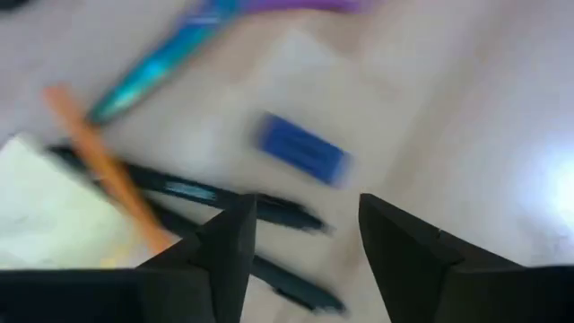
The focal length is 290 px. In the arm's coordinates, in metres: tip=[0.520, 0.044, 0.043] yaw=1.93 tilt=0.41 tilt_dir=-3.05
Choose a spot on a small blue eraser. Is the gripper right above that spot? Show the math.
Small blue eraser: at (304, 152)
Spot straight below the gripper: (295, 198)
Error right in the picture ≈ 0.003 m
Error up in the picture ≈ 0.025 m
Picture right, in the arm's axes = (cos(yaw), sin(yaw)) = (cos(1.93), sin(1.93)) = (-0.352, 0.936)
Picture up, in the arm's axes = (-sin(yaw), cos(yaw)) = (-0.936, -0.352)
Move = error right · picture right + error up · picture up = 0.003 · (-0.352, 0.936) + 0.025 · (-0.936, -0.352) = (-0.024, -0.006) m
Target = tip + move = (0.520, 0.044) + (-0.024, -0.006) = (0.496, 0.038) m
Length of the move = √((-0.024)² + (-0.006)²) = 0.025 m
Lined up (within 0.02 m)? 0.025 ≥ 0.02, so no
